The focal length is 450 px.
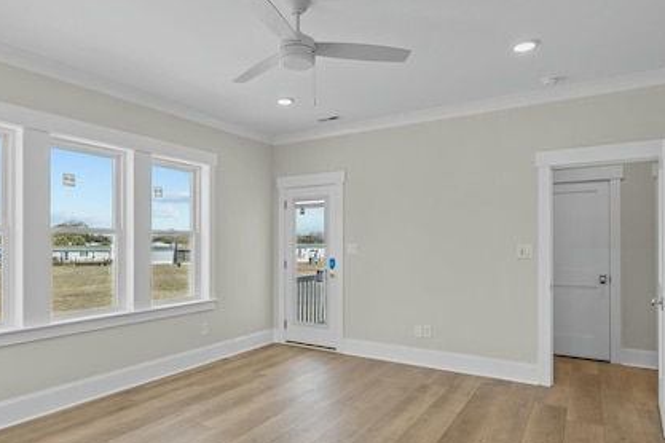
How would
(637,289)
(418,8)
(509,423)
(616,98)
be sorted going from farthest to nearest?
(637,289) → (616,98) → (509,423) → (418,8)

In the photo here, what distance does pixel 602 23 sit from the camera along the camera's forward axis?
3135 mm

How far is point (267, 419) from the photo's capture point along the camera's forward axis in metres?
3.34

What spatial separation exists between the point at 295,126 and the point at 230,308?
7.66ft

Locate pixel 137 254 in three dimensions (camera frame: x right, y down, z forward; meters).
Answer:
(-1.86, 0.31, 4.12)

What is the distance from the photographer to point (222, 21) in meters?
2.88

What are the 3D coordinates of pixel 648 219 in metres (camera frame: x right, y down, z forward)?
(3.38, -0.02, 5.26)

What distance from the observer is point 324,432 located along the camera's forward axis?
3.16 metres

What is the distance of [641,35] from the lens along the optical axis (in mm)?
3356

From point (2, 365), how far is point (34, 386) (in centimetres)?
31

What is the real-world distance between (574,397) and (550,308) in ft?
2.54

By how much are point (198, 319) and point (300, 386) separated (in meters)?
1.41

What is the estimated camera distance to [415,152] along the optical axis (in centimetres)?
508

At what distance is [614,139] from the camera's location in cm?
422

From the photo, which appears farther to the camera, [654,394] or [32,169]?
[654,394]

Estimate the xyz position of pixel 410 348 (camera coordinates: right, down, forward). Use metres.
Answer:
(0.83, 1.39, 5.02)

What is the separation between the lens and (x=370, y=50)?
249 centimetres

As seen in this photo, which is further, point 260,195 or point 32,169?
point 260,195

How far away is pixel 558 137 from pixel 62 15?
13.7 feet

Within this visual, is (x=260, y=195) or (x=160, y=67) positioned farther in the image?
(x=260, y=195)

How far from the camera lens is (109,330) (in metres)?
3.83

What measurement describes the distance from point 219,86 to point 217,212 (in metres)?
1.55

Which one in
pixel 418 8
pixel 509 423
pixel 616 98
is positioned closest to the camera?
pixel 418 8
